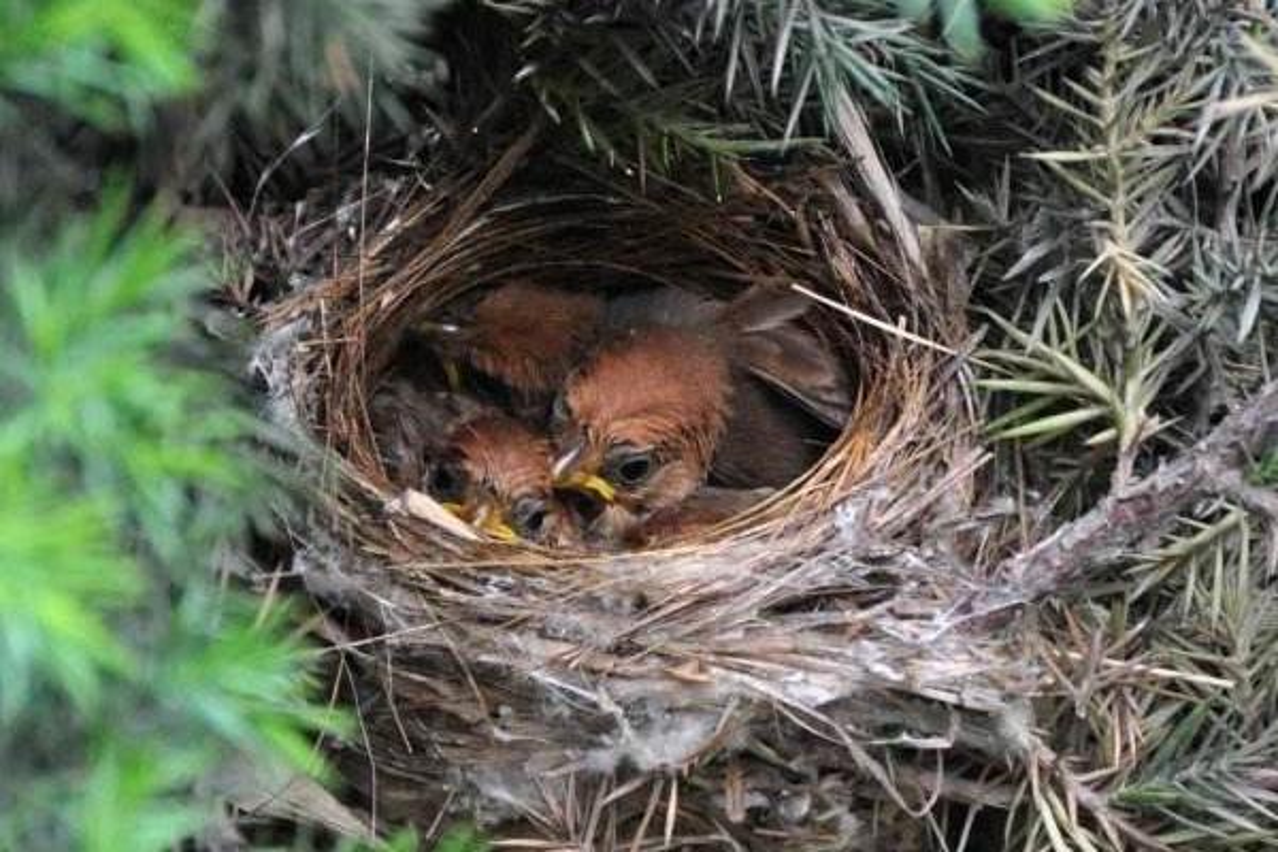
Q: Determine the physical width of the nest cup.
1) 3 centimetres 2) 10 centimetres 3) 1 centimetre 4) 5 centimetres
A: 2) 10 centimetres
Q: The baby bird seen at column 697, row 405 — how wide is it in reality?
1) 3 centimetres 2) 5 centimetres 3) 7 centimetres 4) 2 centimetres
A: 1) 3 centimetres
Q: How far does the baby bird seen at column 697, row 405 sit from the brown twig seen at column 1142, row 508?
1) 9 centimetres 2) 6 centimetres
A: 1) 9 centimetres
